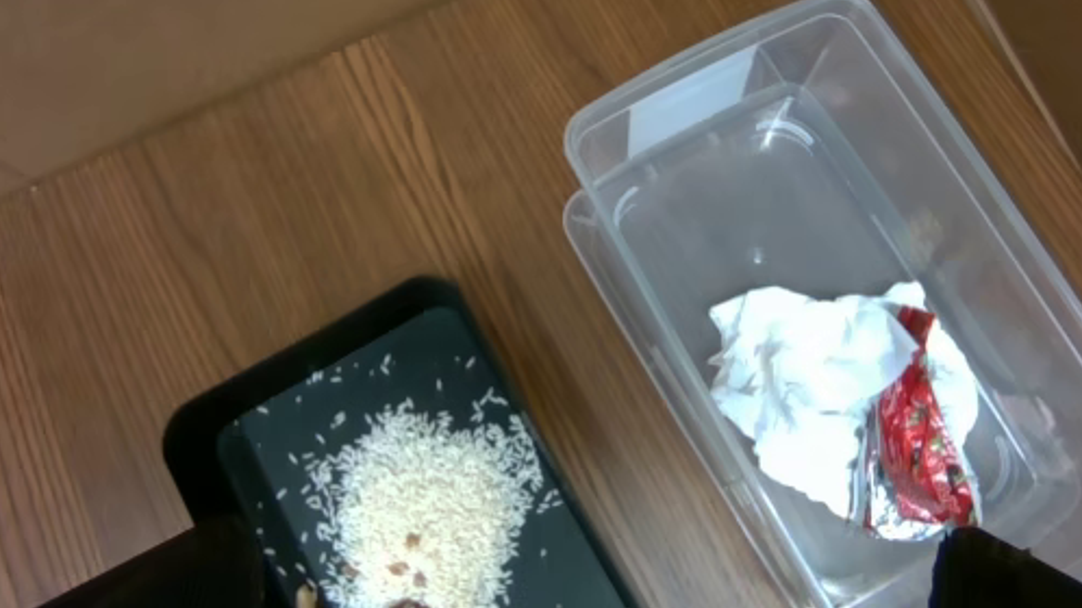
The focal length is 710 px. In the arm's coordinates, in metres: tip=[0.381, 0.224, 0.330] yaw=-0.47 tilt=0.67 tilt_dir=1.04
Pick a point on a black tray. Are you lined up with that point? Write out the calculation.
Black tray: at (259, 446)
Spot straight below the gripper: (568, 479)
Error right in the picture ≈ -0.185 m
Error up in the picture ≈ 0.016 m
Picture right, in the arm's axes = (cos(yaw), sin(yaw)) = (cos(-0.47), sin(-0.47)) = (0.892, -0.453)
Picture up, in the arm's axes = (-sin(yaw), cos(yaw)) = (0.453, 0.892)
Move = error right × picture right + error up × picture up = -0.185 × (0.892, -0.453) + 0.016 × (0.453, 0.892) = (-0.158, 0.098) m
Goal = tip + move = (0.381, 0.224) + (-0.158, 0.098) = (0.223, 0.322) m
Distance to move = √((-0.158)² + 0.098²) = 0.186 m
Lined up (within 0.02 m)? 0.186 ≥ 0.02, so no
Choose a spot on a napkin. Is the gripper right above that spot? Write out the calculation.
Napkin: at (804, 383)
Spot straight below the gripper: (568, 479)
Error right in the picture ≈ 0.133 m
Error up in the picture ≈ 0.055 m
Picture right, in the arm's axes = (cos(yaw), sin(yaw)) = (cos(-0.47), sin(-0.47)) = (0.892, -0.453)
Picture up, in the arm's axes = (-sin(yaw), cos(yaw)) = (0.453, 0.892)
Move = error right × picture right + error up × picture up = 0.133 × (0.892, -0.453) + 0.055 × (0.453, 0.892) = (0.144, -0.011) m
Goal = tip + move = (0.381, 0.224) + (0.144, -0.011) = (0.525, 0.213) m
Distance to move = √(0.144² + (-0.011)²) = 0.144 m
Lined up (within 0.02 m)? 0.144 ≥ 0.02, so no
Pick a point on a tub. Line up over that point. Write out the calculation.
Tub: at (837, 172)
Spot straight below the gripper: (568, 479)
Error right in the picture ≈ 0.174 m
Error up in the picture ≈ 0.199 m
Picture right, in the arm's axes = (cos(yaw), sin(yaw)) = (cos(-0.47), sin(-0.47)) = (0.892, -0.453)
Picture up, in the arm's axes = (-sin(yaw), cos(yaw)) = (0.453, 0.892)
Move = error right × picture right + error up × picture up = 0.174 × (0.892, -0.453) + 0.199 × (0.453, 0.892) = (0.245, 0.099) m
Goal = tip + move = (0.381, 0.224) + (0.245, 0.099) = (0.626, 0.323) m
Distance to move = √(0.245² + 0.099²) = 0.264 m
Already lined up (within 0.02 m)? 0.264 ≥ 0.02, so no
